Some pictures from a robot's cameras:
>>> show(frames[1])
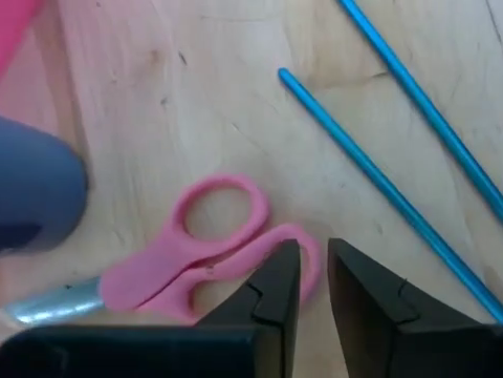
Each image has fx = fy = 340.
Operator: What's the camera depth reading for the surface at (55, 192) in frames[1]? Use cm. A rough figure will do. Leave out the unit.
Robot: 12
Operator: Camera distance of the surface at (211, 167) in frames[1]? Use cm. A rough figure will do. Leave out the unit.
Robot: 13
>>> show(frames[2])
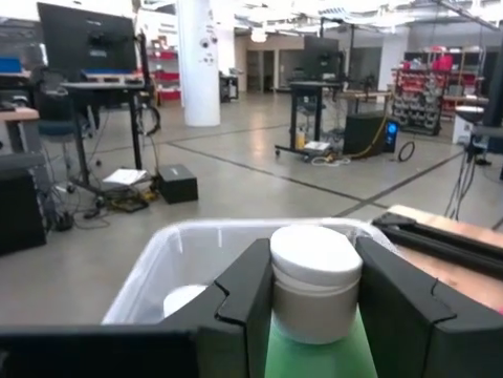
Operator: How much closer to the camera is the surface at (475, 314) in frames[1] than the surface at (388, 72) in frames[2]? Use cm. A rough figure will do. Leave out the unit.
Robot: 568
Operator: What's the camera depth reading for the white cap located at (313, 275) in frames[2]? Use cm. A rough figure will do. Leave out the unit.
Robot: 8
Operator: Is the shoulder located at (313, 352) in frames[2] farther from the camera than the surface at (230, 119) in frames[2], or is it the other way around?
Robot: surface at (230, 119) in frames[2]
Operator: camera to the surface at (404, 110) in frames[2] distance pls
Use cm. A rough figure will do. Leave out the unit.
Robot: 561
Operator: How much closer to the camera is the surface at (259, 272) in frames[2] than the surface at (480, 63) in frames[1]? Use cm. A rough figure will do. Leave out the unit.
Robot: 4
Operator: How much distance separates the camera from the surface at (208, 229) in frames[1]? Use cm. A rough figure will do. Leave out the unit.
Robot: 13
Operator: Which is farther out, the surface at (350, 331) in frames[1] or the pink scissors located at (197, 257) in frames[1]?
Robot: pink scissors located at (197, 257) in frames[1]
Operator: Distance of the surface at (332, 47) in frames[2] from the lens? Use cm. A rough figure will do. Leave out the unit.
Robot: 381
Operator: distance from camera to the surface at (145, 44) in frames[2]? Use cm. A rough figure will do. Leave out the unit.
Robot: 326
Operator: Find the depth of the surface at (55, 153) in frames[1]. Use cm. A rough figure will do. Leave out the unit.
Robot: 13
